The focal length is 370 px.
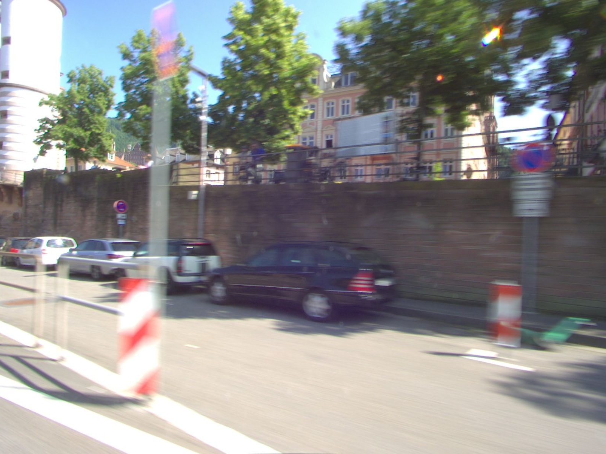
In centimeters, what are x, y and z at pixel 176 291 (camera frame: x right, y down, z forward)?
(-349, 173, 1017)

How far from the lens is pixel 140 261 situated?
10617mm

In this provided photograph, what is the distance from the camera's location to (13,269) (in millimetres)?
15888

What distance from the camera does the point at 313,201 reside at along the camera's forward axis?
10.7 meters

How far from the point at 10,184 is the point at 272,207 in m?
34.0

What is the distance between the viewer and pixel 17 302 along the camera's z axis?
8.40m

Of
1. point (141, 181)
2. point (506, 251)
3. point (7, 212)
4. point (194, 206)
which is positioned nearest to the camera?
point (506, 251)

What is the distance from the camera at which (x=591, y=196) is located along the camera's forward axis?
695 centimetres

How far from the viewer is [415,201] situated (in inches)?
350

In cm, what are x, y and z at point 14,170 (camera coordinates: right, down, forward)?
(-2712, -506, 3430)

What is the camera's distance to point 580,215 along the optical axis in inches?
276

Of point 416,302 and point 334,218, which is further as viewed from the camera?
point 334,218

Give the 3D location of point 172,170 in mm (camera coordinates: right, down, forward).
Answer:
(-5636, -2328, 15946)

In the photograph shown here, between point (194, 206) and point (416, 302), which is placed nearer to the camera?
point (416, 302)

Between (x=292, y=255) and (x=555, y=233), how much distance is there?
16.6ft

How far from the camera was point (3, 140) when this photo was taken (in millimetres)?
34560

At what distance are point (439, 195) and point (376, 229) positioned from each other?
1.70 m

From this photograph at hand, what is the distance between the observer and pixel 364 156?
403 inches

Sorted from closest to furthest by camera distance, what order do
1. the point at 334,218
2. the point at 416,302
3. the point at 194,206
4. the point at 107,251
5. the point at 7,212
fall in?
the point at 416,302
the point at 334,218
the point at 107,251
the point at 194,206
the point at 7,212

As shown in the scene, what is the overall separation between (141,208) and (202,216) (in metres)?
5.48

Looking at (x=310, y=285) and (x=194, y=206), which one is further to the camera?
(x=194, y=206)

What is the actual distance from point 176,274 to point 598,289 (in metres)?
9.02

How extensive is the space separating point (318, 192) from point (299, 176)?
1384mm
